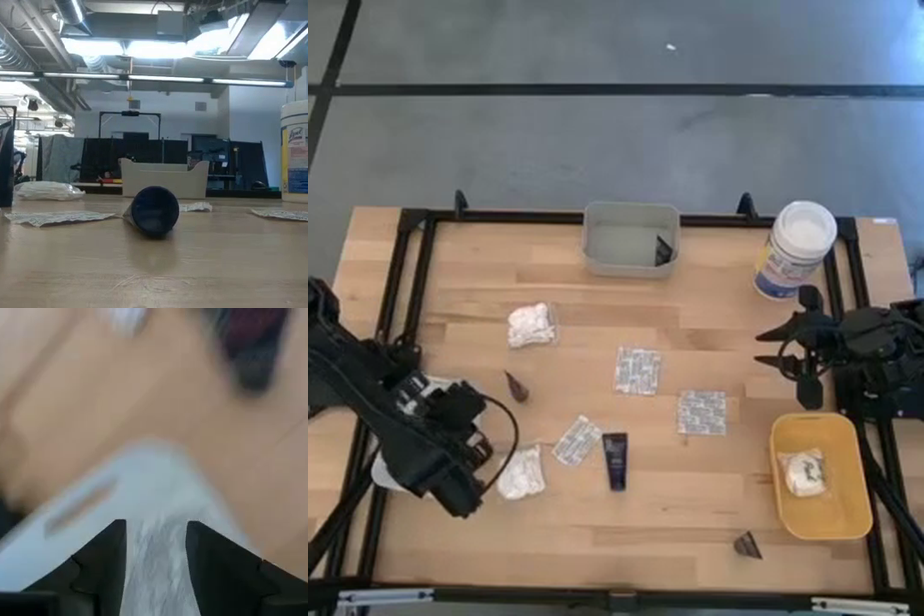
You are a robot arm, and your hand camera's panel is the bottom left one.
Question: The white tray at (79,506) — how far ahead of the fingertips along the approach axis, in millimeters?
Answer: Around 130 mm forward.

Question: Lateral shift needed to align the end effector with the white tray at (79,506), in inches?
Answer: It comes to 2.0 in to the left.

